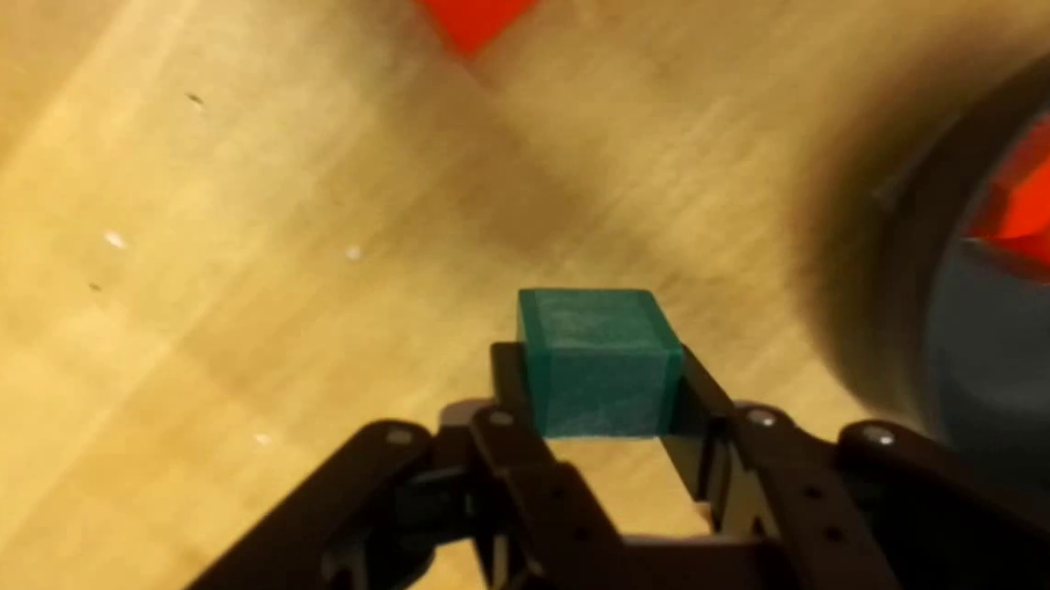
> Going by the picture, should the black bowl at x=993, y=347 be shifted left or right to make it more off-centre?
Right.
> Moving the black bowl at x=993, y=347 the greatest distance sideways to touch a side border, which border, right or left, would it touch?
Left.
